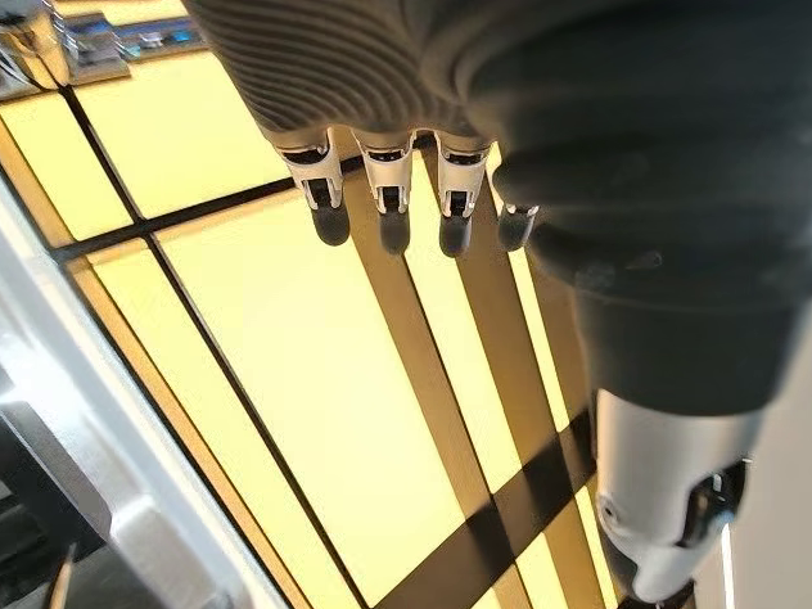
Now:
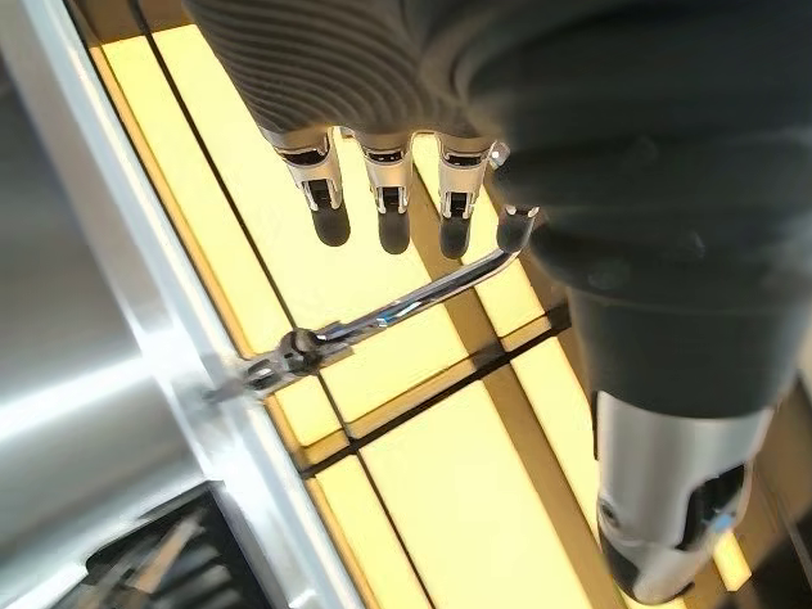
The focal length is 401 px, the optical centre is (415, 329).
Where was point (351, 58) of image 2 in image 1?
on the gripper
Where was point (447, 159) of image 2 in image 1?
on the gripper
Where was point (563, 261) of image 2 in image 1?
on the gripper
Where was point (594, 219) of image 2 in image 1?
on the gripper
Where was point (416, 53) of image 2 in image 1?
on the gripper
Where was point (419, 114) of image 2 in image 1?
on the gripper
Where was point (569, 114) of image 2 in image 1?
on the gripper
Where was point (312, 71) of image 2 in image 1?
on the gripper
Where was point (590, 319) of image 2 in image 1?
on the gripper
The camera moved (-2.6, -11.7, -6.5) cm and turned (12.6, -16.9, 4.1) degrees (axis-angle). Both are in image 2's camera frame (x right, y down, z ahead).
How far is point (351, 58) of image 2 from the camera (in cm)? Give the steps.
In image 1: it moves with the camera, so can't triangulate
Depth by eye ~ 7.2 cm
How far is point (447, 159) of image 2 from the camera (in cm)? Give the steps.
In image 1: it moves with the camera, so can't triangulate
Depth by eye ~ 15.7 cm
